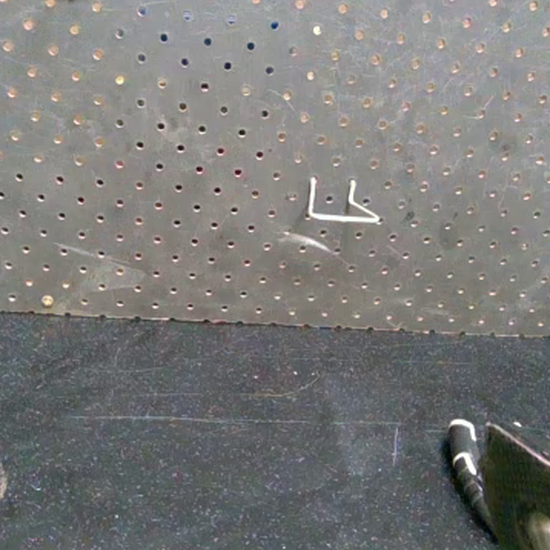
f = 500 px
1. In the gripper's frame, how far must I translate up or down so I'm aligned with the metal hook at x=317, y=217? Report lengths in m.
Move 0.038m down.
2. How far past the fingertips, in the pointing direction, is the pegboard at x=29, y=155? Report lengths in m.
0.238m or so.
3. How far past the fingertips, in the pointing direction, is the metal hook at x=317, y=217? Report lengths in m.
0.241m or so.
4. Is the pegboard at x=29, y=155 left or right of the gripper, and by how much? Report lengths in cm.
14.3cm to the left, approximately.
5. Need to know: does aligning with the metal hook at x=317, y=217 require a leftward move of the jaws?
No.
